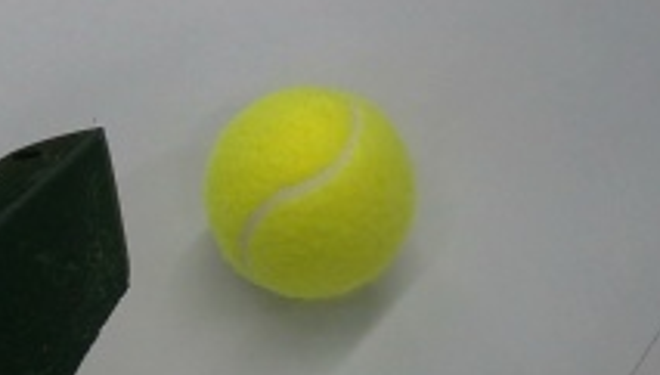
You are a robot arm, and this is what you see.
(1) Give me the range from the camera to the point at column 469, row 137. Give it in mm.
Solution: about 279 millimeters
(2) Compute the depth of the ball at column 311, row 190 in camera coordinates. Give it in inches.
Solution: about 7.2 inches
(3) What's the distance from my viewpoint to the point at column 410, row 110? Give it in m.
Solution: about 0.282 meters
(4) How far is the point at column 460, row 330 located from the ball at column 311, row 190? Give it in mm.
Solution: about 83 millimeters
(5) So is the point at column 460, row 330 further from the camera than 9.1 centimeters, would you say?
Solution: yes
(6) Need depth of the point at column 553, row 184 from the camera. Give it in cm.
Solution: about 27.3 centimeters
